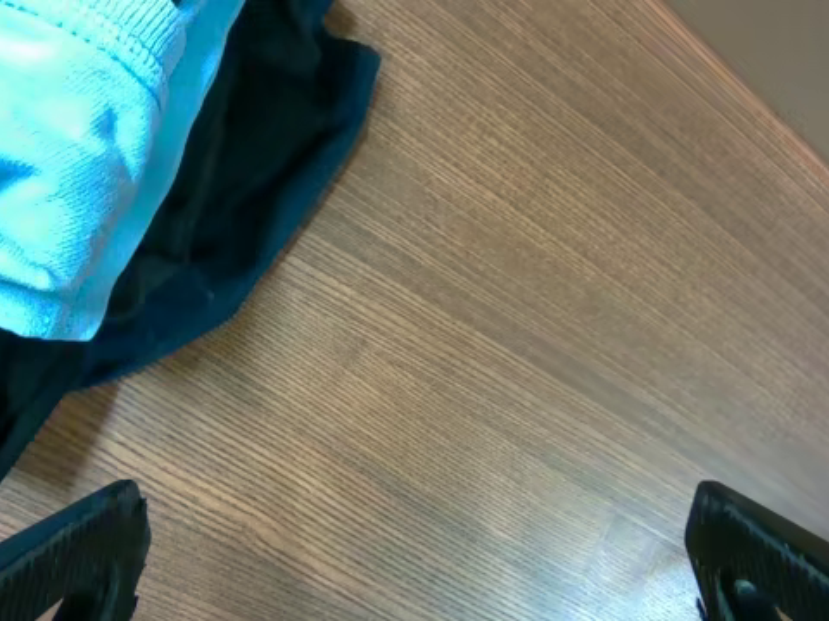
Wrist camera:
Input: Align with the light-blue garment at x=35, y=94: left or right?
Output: It's left for the light-blue garment at x=35, y=94.
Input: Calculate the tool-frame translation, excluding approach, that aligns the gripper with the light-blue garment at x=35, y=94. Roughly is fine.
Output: You'd move 0.07 meters to the left and 0.06 meters up.
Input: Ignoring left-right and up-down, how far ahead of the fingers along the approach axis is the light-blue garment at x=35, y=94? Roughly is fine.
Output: 0.04 meters along the approach axis.
